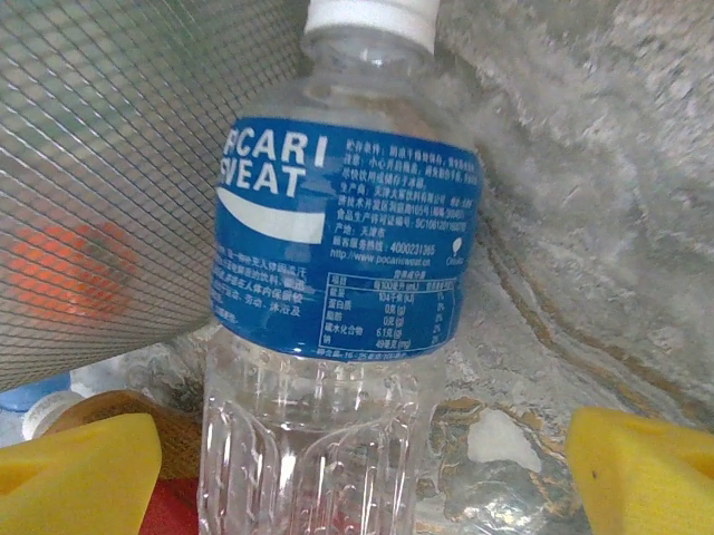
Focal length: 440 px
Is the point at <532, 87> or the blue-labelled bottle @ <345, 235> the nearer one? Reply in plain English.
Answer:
In the depth comparison of the point at <532, 87> and the blue-labelled bottle @ <345, 235>, the closer one is the blue-labelled bottle @ <345, 235>.
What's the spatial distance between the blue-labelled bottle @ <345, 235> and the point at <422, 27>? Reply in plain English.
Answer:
The distance from the blue-labelled bottle @ <345, 235> to the point at <422, 27> is 49 millimeters.
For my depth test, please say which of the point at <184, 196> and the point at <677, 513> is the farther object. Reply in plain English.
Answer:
Of the point at <184, 196> and the point at <677, 513>, the one sitting further away is the point at <184, 196>.
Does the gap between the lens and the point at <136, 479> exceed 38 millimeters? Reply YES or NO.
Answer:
YES
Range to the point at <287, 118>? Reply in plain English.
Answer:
The camera sees the point at <287, 118> at a depth of 84 millimeters.
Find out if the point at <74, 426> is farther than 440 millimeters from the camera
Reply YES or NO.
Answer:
NO
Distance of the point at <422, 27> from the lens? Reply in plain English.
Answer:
The distance from the camera to the point at <422, 27> is 92 millimeters.
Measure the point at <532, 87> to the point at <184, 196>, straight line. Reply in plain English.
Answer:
A string stretched from the point at <532, 87> to the point at <184, 196> would measure 97 millimeters.
